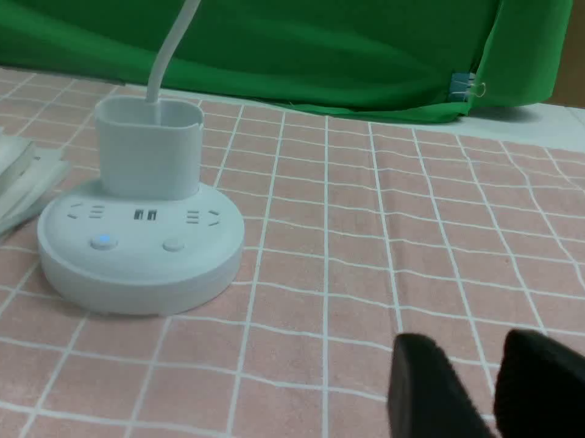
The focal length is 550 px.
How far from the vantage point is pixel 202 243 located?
353mm

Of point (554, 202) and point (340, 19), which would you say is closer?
point (554, 202)

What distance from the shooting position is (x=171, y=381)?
29.6 cm

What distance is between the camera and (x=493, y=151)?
0.61 meters

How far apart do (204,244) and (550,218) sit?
0.33 meters

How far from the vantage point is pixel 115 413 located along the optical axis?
274 millimetres

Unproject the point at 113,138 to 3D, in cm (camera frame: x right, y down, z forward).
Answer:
(-11.7, -5.3, 35.9)

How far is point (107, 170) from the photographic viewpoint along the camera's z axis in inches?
14.73

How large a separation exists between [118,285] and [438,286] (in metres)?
0.22

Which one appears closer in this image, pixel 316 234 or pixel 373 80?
pixel 316 234

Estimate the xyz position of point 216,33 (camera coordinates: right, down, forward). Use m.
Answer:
(-0.086, -0.212, 0.631)

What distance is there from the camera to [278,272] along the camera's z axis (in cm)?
38.7

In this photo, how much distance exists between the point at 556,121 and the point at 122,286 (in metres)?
0.62

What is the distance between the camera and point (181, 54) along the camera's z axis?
0.65 m

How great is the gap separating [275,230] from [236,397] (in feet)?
0.53

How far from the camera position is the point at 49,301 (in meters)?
0.33

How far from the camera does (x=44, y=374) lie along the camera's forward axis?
11.29 inches

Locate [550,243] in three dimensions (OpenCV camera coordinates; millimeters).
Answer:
(213, 21, 471)

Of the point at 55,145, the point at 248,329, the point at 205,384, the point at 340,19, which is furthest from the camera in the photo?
the point at 340,19

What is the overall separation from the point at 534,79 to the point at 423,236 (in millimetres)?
325

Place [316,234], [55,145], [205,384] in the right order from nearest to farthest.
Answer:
[205,384], [316,234], [55,145]

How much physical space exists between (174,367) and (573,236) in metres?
0.36

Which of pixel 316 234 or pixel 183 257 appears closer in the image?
pixel 183 257
